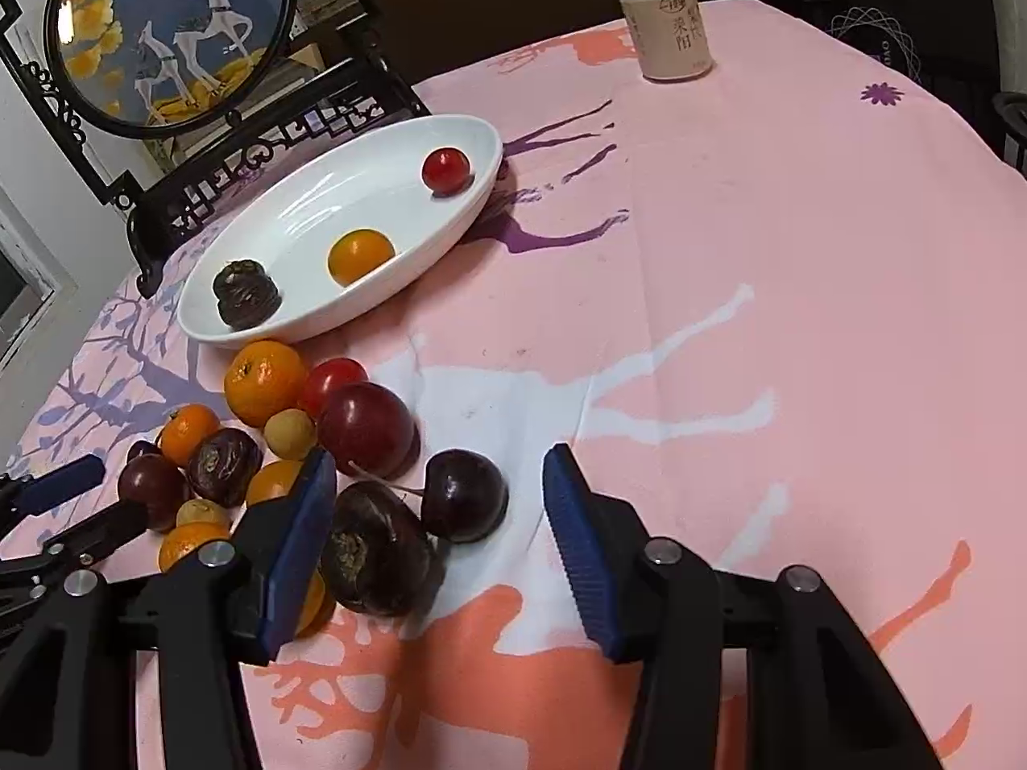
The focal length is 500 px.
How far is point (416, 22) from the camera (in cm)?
103.7
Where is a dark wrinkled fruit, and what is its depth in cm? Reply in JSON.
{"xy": [375, 564], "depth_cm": 13.8}
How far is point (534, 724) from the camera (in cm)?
10.4
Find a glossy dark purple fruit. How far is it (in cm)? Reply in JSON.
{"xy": [465, 490], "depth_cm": 14.7}
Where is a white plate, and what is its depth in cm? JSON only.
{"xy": [366, 182], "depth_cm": 40.1}
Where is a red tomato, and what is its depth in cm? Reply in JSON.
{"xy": [447, 171], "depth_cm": 30.8}
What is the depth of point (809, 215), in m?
0.179
